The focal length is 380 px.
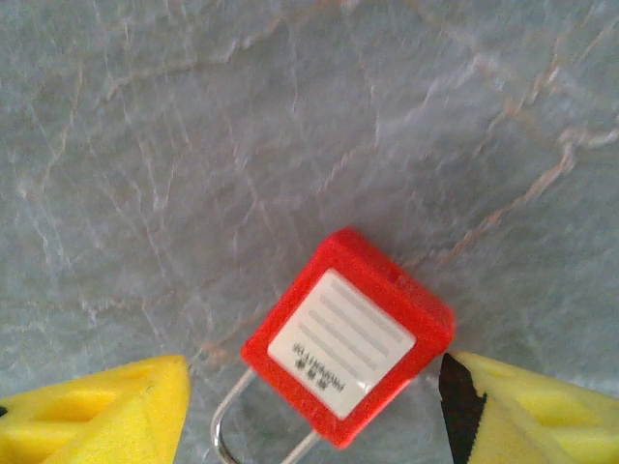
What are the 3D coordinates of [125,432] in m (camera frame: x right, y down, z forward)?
(-0.031, 0.034, 0.064)

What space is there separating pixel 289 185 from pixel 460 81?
5.4cm

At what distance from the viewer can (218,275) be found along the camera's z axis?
0.426ft

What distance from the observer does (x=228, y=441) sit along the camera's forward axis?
5.44 inches

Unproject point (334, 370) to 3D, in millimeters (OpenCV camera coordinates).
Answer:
(8, 36, 100)

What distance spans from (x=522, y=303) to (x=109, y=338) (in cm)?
14.7

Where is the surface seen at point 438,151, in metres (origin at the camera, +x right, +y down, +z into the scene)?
(0.036, -0.022, 0.101)

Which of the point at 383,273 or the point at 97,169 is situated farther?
the point at 97,169

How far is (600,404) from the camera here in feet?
0.21

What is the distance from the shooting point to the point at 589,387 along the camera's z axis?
9.6 cm

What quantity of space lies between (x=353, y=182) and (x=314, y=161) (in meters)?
0.01

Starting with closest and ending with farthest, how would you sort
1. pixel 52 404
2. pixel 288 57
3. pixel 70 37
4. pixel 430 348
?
1. pixel 52 404
2. pixel 430 348
3. pixel 288 57
4. pixel 70 37

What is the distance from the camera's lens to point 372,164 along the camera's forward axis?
0.11m

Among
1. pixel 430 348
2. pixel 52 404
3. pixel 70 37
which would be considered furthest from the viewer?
pixel 70 37

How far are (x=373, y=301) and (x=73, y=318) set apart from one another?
0.430 ft

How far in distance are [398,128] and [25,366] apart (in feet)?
0.63

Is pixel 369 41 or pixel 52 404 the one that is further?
pixel 369 41

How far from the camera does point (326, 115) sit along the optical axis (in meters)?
0.11

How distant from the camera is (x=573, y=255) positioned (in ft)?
0.31

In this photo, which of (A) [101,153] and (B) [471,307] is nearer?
(B) [471,307]

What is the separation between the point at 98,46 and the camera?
134 millimetres

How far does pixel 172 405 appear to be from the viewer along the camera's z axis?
0.268 ft
